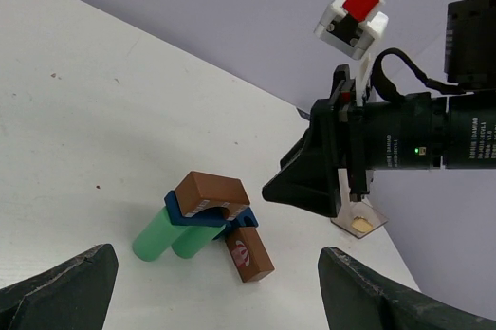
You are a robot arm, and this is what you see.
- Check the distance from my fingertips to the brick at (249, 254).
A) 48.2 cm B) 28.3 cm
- B
